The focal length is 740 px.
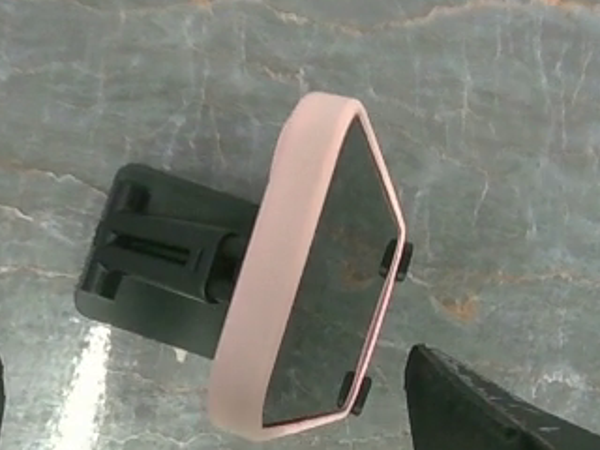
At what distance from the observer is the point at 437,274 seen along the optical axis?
1.113 ft

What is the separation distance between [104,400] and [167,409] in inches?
1.12

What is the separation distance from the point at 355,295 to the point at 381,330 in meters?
0.105

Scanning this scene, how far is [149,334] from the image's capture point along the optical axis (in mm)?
311

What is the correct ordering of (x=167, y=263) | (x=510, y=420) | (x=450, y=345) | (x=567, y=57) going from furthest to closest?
(x=567, y=57), (x=450, y=345), (x=167, y=263), (x=510, y=420)

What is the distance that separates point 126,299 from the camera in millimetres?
308

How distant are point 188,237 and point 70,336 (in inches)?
3.65

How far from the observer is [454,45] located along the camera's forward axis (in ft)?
1.152

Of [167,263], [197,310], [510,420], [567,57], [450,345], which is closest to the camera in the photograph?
[510,420]

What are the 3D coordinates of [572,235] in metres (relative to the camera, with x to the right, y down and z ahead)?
(0.123, 0.005, 0.350)

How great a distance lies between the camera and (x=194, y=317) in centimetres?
31.3

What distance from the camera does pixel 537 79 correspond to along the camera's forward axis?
0.355m

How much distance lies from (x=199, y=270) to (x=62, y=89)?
0.420 feet

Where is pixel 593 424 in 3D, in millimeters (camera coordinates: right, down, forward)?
(132, 91, 343)

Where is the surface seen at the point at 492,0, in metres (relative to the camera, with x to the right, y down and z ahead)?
(0.087, -0.102, 0.356)

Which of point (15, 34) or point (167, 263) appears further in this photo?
point (15, 34)

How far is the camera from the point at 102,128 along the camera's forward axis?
32.3cm

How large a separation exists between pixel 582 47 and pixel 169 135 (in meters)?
0.194

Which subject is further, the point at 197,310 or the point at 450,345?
the point at 450,345

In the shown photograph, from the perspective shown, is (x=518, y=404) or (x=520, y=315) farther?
(x=520, y=315)

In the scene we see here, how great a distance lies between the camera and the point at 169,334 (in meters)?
0.312

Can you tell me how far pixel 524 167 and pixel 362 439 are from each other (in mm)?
143

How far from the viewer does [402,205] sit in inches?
13.38
